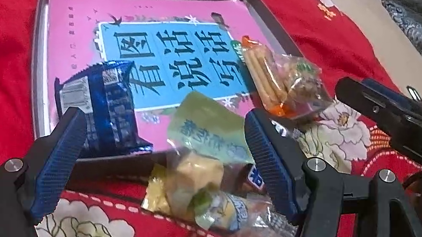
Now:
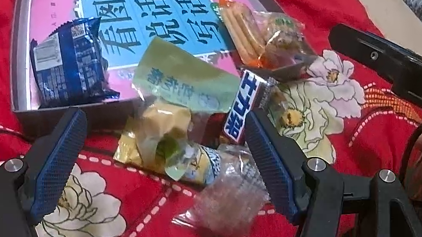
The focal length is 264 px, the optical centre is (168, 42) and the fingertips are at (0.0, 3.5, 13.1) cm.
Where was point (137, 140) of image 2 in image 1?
[167, 190]
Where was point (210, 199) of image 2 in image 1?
out of view
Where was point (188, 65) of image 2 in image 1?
[220, 117]
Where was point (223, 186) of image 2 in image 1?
[250, 235]
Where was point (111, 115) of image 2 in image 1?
[140, 164]
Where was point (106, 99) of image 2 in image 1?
[138, 151]
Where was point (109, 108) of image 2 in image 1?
[141, 159]
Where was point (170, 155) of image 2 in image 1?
[200, 206]
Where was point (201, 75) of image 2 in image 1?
[231, 126]
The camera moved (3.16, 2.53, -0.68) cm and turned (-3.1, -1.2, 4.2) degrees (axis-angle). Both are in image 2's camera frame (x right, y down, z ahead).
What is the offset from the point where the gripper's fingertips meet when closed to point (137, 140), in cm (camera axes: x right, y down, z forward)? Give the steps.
Same point in image 1: (167, 190)
Lens distortion: large, but it mostly cancels out here
With the camera's turn undone = (167, 190) rotated by (3.1, 1.2, -4.2) degrees = (183, 171)
Disparity in x = 183 - 137 = 46 px
Pixels from centre = 183 - 168 = 15 px
Depth = (focal length * move right - pixels from centre * move ahead) / disparity = (264 * 3.16 - 15 * (-0.68)) / 46 = (834.24 - (-10.2)) / 46 = 844.44 / 46 = 18.4 cm
Right of the camera ~ -2.3 cm
Down from the camera ~ 7.2 cm
Offset = (right, down, depth) - fingertips = (-2.3, 7.2, 18.4) - (0.0, 3.5, 13.1) = (-2.3, 3.7, 5.3) cm
Between the fingers? no
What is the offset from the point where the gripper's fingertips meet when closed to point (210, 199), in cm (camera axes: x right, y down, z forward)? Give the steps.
Same point in image 1: out of view, so can't triangulate
Depth by eye ~ 14.4 cm
Right of the camera ~ 2.6 cm
Down from the camera ~ 9.9 cm
Offset = (right, down, depth) - fingertips = (2.6, 9.9, 14.4) - (0.0, 3.5, 13.1) = (2.6, 6.4, 1.3) cm
Between the fingers? no
